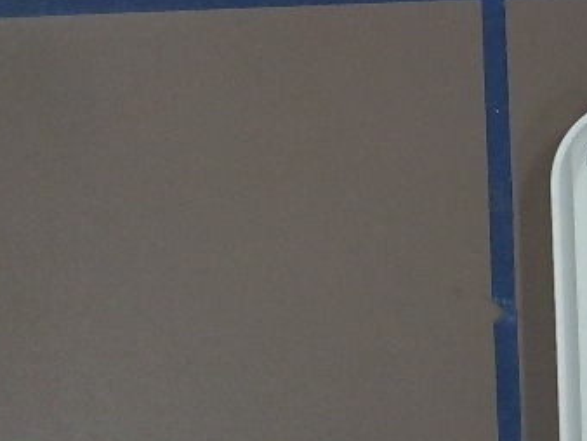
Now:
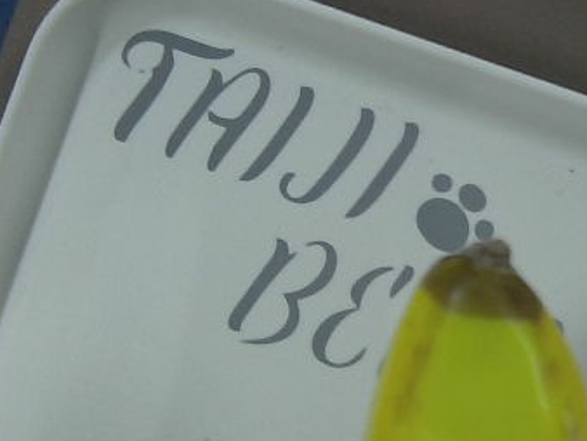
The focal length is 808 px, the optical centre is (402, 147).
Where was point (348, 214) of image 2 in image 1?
out of view
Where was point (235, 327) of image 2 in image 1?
out of view
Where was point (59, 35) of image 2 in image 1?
[559, 169]
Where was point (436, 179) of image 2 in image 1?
out of view
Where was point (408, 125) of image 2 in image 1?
out of view
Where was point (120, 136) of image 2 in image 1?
out of view
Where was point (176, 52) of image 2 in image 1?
out of view
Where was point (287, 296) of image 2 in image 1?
out of view
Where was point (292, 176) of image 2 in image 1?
out of view
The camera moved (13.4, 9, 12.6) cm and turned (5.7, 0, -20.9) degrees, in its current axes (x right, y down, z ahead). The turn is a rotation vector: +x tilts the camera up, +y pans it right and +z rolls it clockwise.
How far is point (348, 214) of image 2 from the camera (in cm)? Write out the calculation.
Match in image 1: out of view, so can't triangulate
Depth ~ 20.5 cm
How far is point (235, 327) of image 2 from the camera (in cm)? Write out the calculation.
Match in image 1: out of view, so can't triangulate
Depth ~ 20.2 cm
